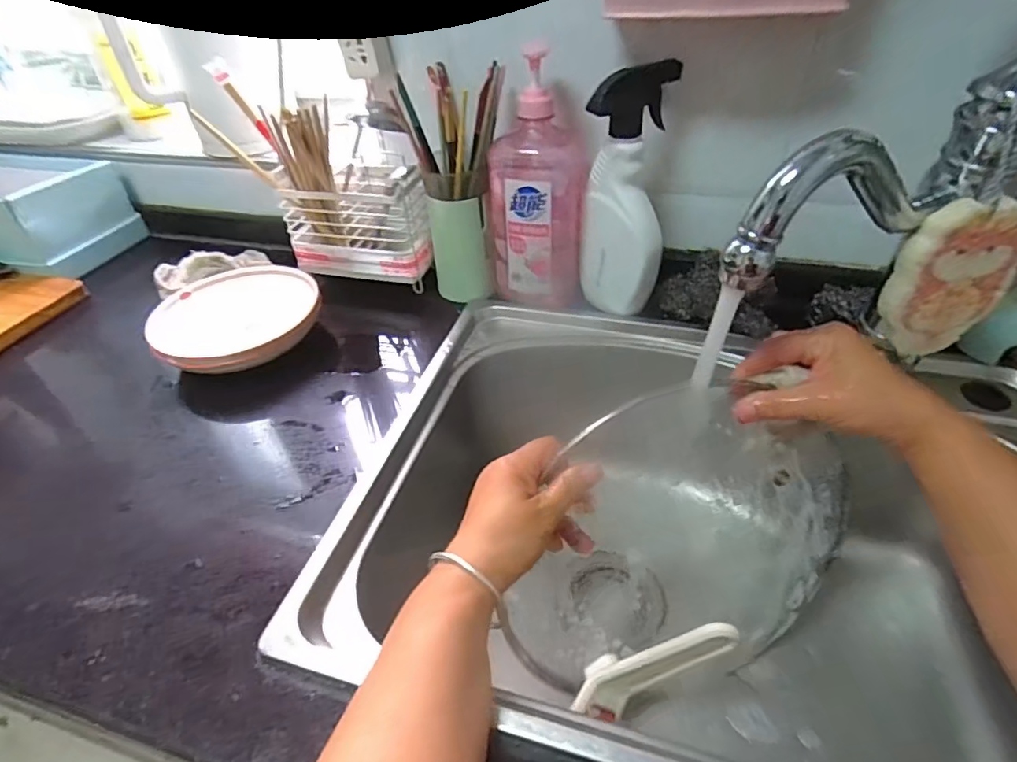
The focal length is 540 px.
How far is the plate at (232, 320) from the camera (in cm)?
61.1
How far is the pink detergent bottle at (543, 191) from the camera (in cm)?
57.9
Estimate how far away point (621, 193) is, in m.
0.522
